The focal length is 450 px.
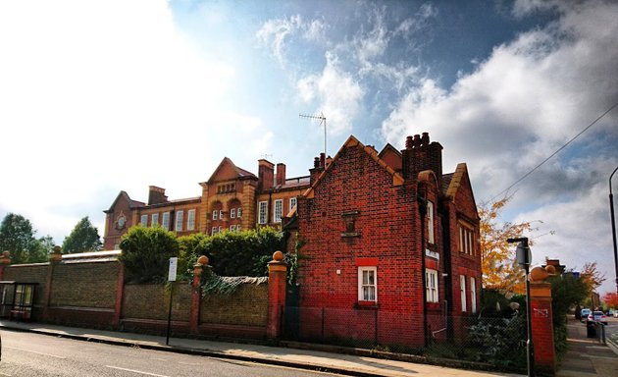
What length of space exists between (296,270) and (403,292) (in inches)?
194

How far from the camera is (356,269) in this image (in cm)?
1783

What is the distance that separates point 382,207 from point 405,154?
5018 mm

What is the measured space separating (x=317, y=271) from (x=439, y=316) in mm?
5211

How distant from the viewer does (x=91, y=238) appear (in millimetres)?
78625

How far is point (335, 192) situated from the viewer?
1922cm

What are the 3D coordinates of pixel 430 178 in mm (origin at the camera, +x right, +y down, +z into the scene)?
(5113, -435, 18844)

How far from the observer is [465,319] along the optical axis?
20234 mm

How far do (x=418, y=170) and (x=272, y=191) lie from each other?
27820 mm

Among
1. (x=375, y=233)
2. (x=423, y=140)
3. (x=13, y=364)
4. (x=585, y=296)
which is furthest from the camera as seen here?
(x=585, y=296)

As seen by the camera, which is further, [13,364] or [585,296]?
[585,296]

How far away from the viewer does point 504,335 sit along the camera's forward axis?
14.9 m

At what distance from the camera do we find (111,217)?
62281mm

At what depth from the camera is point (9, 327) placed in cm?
2347

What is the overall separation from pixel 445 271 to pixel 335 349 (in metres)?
6.91

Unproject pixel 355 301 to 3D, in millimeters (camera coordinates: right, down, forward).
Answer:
(1828, 4445, 17516)

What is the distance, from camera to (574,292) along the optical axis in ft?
76.3

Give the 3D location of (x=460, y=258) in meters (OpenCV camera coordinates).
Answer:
(7.45, 3.45, 21.95)

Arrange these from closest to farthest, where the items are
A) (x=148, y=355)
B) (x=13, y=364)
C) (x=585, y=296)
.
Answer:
(x=13, y=364)
(x=148, y=355)
(x=585, y=296)

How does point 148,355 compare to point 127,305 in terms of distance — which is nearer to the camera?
point 148,355

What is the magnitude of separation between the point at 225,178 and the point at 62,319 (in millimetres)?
26146

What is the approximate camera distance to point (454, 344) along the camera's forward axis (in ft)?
56.9

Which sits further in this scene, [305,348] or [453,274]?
[453,274]
